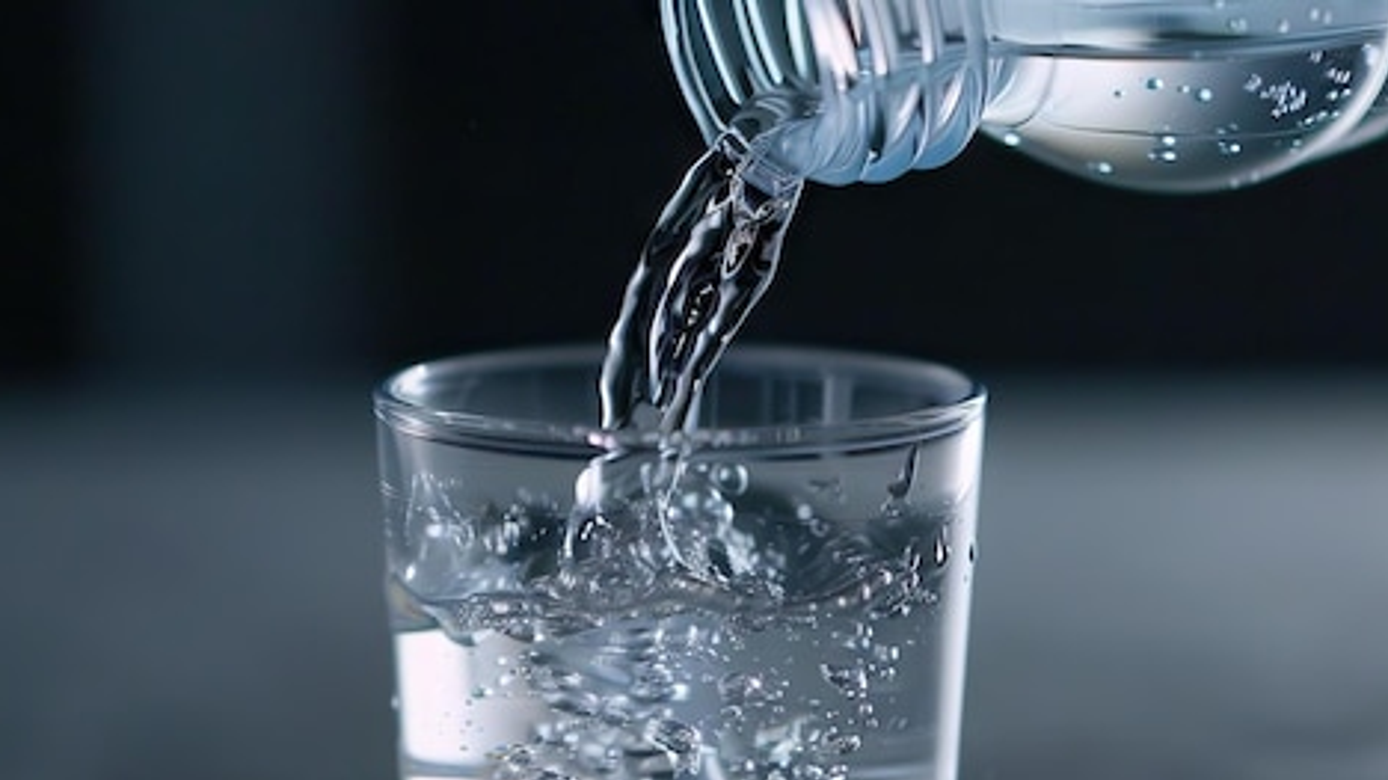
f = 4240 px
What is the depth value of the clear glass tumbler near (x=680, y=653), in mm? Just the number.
550
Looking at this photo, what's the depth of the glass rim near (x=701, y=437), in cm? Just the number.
54
